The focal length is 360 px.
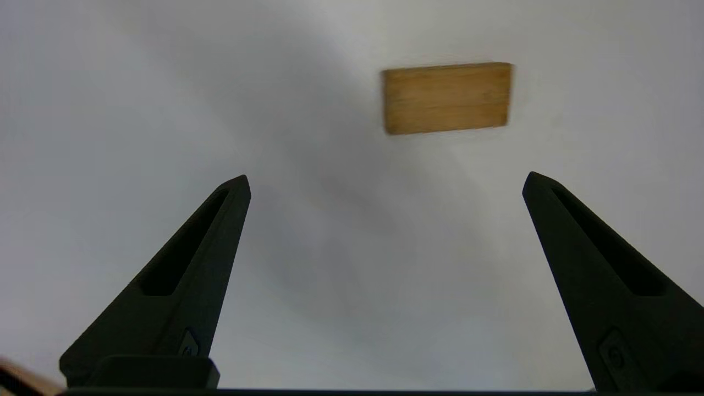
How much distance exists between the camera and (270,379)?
26.5 cm

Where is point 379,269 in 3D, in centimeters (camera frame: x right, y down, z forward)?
(1.8, 4.7, 24.2)

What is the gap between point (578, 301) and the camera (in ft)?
0.309

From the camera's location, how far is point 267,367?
260 millimetres

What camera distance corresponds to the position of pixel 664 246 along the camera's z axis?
27.3 cm

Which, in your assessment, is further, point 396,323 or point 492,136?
point 396,323

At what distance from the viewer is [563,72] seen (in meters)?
0.209

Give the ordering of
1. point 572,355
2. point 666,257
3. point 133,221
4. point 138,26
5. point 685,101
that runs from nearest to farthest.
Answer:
point 138,26 → point 133,221 → point 685,101 → point 666,257 → point 572,355

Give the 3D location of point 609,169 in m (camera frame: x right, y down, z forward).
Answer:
(0.174, -0.021, 0.239)

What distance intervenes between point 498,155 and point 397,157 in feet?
0.215

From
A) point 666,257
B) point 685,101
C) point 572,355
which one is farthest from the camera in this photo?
point 572,355

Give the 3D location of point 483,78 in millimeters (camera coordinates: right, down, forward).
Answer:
(69, -65, 187)

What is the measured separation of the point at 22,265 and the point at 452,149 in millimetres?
263

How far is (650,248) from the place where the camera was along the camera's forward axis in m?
0.272

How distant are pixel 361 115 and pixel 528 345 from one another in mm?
237

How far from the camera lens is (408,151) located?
0.214 metres

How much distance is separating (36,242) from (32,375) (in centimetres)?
10.1

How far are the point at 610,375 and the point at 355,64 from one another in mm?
168

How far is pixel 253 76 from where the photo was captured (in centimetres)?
18.6

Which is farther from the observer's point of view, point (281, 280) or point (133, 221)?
point (281, 280)

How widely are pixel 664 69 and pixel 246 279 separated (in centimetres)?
29.3

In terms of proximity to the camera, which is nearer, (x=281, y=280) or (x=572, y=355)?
(x=281, y=280)

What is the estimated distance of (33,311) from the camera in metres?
0.216
